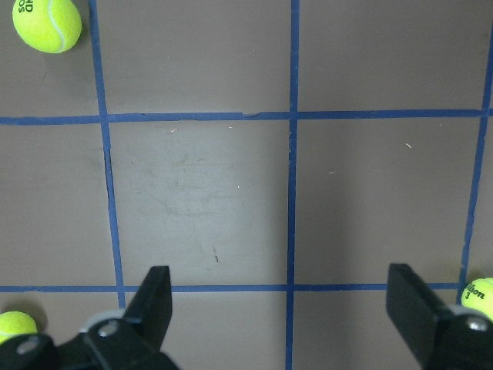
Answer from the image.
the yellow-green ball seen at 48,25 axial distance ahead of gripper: 25.1 centimetres.
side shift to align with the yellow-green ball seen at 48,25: 23.3 centimetres to the left.
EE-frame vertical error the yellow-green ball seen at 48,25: 15.7 centimetres up.
